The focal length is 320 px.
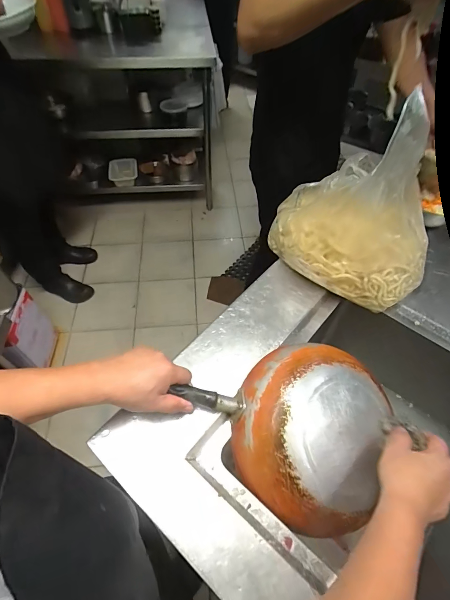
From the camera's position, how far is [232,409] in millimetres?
477

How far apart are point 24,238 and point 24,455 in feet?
5.579

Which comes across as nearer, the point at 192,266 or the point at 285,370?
the point at 285,370

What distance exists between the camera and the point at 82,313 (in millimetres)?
1648

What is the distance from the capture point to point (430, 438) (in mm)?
435

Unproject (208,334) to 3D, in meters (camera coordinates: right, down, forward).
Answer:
(-0.029, 0.061, 0.576)

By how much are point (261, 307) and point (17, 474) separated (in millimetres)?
470

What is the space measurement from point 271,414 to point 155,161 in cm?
196.0

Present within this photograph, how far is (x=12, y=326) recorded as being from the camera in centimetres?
113.7

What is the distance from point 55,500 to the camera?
0.726ft

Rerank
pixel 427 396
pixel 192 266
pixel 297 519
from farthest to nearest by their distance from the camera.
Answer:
pixel 192 266 → pixel 427 396 → pixel 297 519

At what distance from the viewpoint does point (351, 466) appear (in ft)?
1.420

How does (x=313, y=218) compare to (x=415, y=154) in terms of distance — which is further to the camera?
(x=313, y=218)

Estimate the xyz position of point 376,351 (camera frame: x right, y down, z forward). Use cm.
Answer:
(35.4, 12.0, 75.3)

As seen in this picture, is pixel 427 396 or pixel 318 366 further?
pixel 427 396

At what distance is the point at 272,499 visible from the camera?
42.3 cm

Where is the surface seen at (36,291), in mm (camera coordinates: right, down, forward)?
(-958, -42, 1648)

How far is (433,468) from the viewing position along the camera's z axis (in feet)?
1.282

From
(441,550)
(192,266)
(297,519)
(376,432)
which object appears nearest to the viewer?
(297,519)

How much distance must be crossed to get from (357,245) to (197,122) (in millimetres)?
1661

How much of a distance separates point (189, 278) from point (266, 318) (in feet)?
4.019

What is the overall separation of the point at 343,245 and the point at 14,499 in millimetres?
579

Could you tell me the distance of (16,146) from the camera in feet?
3.863
